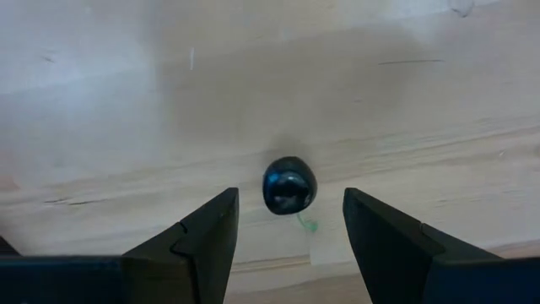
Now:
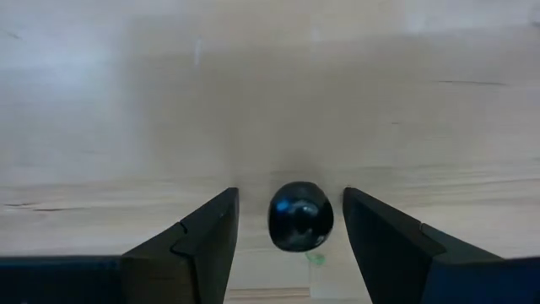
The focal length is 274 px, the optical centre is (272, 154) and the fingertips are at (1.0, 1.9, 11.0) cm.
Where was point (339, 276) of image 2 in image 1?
[333, 241]
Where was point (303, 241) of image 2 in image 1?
[293, 206]
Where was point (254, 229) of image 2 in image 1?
[253, 204]
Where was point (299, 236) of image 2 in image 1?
[290, 202]
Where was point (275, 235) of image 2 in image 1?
[270, 203]
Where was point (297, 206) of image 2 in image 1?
[285, 176]
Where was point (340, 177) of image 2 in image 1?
[319, 151]
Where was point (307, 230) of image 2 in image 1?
[295, 196]
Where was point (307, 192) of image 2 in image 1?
[293, 164]
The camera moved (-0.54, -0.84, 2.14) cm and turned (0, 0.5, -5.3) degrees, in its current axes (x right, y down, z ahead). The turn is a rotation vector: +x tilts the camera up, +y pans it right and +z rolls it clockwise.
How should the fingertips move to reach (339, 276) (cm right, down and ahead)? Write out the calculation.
Same point in image 1: (333, 241)
Lens distortion: small
Without the rotation = (333, 241) rotated by (0, -0.5, 5.3) degrees = (322, 246)
Parallax in y = 246 - 276 = -30 px
Pixels from centre = 246 - 154 = 92 px
Depth = (focal length × move down - pixels from centre × move ahead) / parallax = (274 × (-0.84) - 92 × 2.14) / (-30) = (-230.16 - 196.88) / (-30) = -427.04 / (-30) = 14.2 cm
Right of the camera = (x - centre x) × depth / focal length = (339 - 272) × 14.2 / 274 = 3.5 cm
Down from the camera = (y - centre y) × depth / focal length = (276 - 154) × 14.2 / 274 = 6.3 cm
Offset = (right, down, depth) - fingertips = (3.5, 6.3, 14.2) - (1.0, 1.9, 11.0) = (2.5, 4.4, 3.2) cm
Between the fingers? no
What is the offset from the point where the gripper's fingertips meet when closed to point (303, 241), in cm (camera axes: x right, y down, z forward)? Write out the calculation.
Same point in image 1: (293, 206)
Lens distortion: small
Without the rotation = (293, 206) rotated by (0, -0.5, 5.3) degrees = (286, 208)
Parallax in y = 208 - 241 = -33 px
Pixels from centre = 208 - 154 = 54 px
Depth = (focal length × move down - pixels from centre × move ahead) / parallax = (274 × (-0.84) - 54 × 2.14) / (-33) = (-230.16 - 115.56) / (-33) = -345.72 / (-33) = 10.5 cm
Right of the camera = (x - centre x) × depth / focal length = (303 - 272) × 10.5 / 274 = 1.2 cm
Down from the camera = (y - centre y) × depth / focal length = (241 - 154) × 10.5 / 274 = 3.3 cm
Offset = (right, down, depth) - fingertips = (1.2, 3.3, 10.5) - (1.0, 1.9, 11.0) = (0.2, 1.4, -0.5) cm
Between the fingers? maybe
